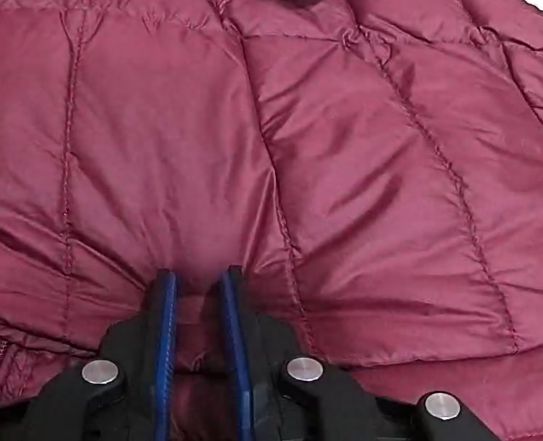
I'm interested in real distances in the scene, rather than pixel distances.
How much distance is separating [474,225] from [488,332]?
1.38 inches

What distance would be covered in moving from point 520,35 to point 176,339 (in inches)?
8.63

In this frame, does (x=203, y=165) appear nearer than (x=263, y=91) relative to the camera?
Yes

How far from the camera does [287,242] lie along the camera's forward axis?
11.6cm

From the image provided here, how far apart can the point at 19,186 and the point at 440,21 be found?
0.631ft

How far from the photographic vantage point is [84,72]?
144 mm

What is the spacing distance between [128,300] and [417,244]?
77mm

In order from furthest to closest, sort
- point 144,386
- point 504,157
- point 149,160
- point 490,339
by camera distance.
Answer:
point 504,157, point 149,160, point 490,339, point 144,386

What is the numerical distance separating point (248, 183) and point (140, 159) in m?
0.032

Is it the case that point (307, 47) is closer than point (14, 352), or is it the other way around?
point (14, 352)

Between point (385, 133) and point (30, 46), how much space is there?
0.450ft

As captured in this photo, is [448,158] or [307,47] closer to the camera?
[448,158]

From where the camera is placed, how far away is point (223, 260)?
0.111 metres

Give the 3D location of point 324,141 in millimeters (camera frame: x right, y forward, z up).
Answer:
(17, 139, 24)

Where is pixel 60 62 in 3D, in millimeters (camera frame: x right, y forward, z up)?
(-77, 146, 58)

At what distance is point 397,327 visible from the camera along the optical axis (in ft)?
0.343

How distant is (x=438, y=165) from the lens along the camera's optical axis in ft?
0.459

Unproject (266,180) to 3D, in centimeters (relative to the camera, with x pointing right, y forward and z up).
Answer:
(-0.1, 12.7, 1.1)

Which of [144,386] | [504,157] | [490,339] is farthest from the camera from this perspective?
[504,157]

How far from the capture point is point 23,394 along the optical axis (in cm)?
8.5

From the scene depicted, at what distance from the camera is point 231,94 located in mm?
146

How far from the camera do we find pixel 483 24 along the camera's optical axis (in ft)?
0.641

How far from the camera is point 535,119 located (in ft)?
0.543
